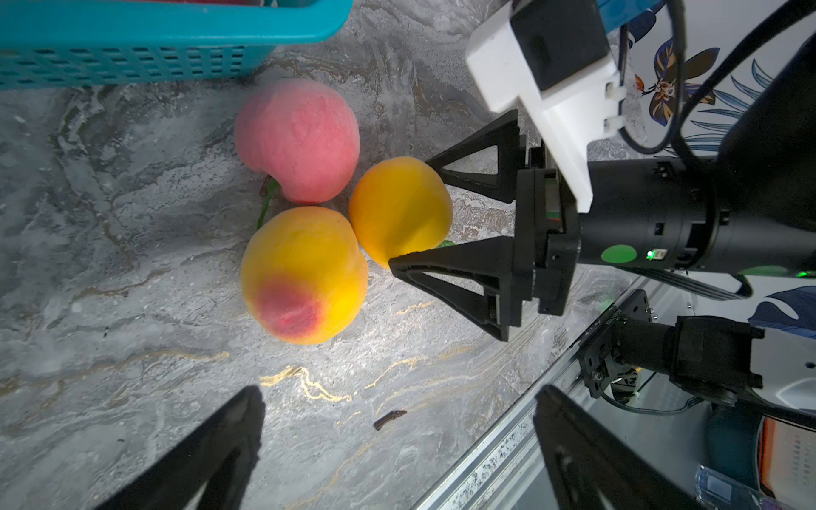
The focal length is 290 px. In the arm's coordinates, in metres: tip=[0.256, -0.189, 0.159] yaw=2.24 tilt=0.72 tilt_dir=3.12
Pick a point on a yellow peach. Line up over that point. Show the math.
Yellow peach: at (397, 198)
Where the gripper would land: (328, 339)
Offset right in the image ≈ 0.042 m
Offset up in the image ≈ 0.083 m
Image right, in the arm's axes = (cos(yaw), sin(yaw)) = (cos(2.24), sin(2.24)) = (-0.620, 0.784)
Image up, in the arm's axes = (-sin(yaw), cos(yaw)) = (-0.784, -0.620)
Move = offset right * image right + offset up * image up = 0.042 * (-0.620, 0.784) + 0.083 * (-0.784, -0.620) = (-0.091, -0.019) m
Target = tip + move = (0.256, -0.189) + (-0.091, -0.019) = (0.165, -0.208) m
Distance to move = sqrt((-0.091)^2 + (-0.019)^2) = 0.093 m
Lined up already (within 0.02 m)? 0.093 >= 0.02, so no
